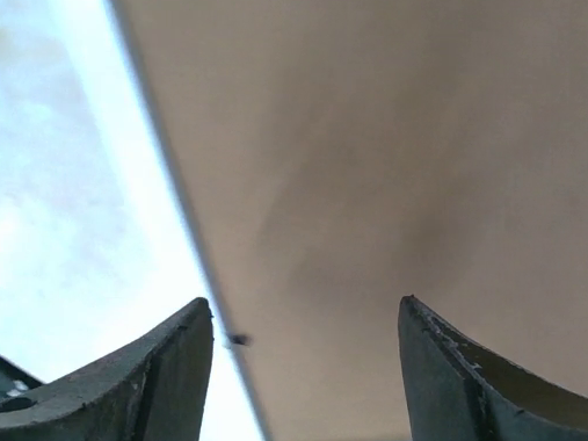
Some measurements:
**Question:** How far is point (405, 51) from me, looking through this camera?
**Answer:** The depth is 16.6 cm.

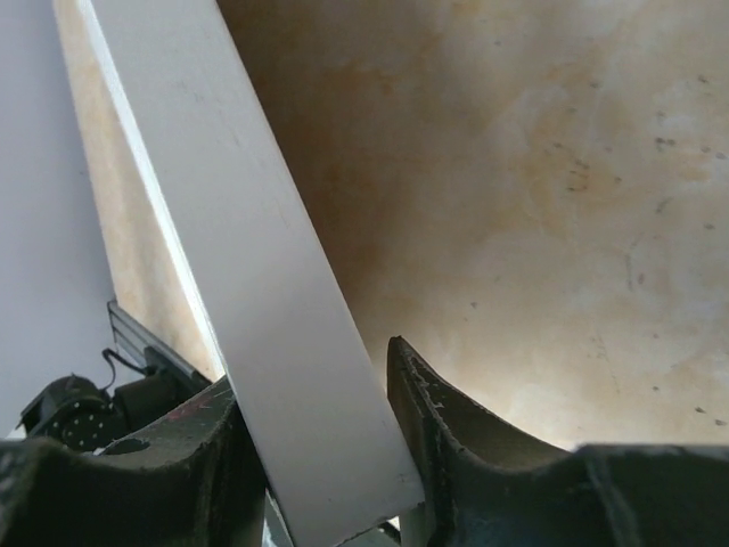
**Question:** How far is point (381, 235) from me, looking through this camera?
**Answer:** The depth is 24.1 cm.

